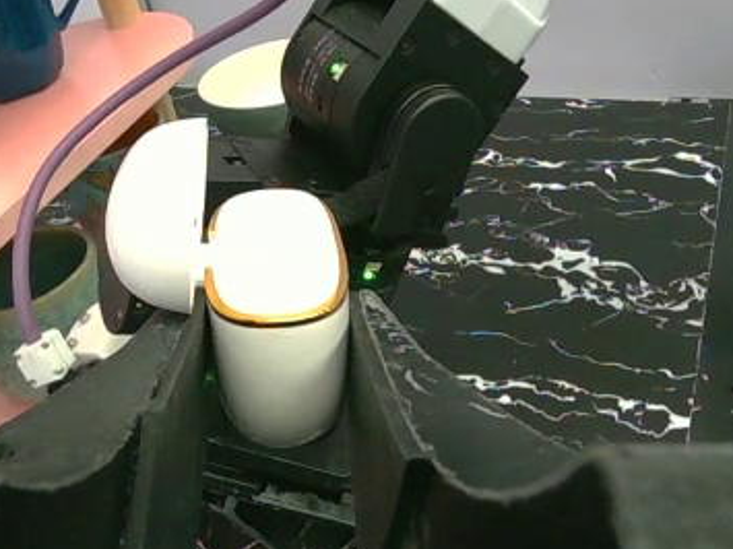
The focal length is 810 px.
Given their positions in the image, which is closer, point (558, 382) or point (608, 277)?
point (558, 382)

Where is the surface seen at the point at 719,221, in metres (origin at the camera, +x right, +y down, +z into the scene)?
(0.259, -0.040, 0.617)

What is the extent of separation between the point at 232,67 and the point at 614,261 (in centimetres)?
43.7

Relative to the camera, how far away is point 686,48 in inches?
31.52

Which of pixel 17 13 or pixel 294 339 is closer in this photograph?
pixel 294 339

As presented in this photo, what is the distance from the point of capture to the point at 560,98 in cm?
79.8

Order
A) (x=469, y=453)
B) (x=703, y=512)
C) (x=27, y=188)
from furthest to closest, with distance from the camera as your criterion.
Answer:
(x=27, y=188), (x=469, y=453), (x=703, y=512)

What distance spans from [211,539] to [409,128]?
0.297 meters

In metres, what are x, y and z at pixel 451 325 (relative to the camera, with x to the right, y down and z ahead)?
(0.057, 0.034, 0.571)

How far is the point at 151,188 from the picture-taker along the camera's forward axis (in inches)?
4.89

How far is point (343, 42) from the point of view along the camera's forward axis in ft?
0.944

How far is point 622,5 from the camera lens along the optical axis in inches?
31.23

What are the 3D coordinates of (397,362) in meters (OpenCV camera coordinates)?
(0.004, 0.011, 0.108)

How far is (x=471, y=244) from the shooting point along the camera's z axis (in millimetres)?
637

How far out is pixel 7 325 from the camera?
46.8cm

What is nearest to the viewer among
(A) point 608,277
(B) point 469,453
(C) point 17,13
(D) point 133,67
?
(B) point 469,453

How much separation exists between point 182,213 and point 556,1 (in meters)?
0.773

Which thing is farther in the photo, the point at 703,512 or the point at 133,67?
the point at 133,67

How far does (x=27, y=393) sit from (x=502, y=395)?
0.982ft

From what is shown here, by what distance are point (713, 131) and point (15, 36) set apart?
0.569 meters

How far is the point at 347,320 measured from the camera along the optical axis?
126 millimetres

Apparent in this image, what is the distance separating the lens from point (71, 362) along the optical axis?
348 millimetres
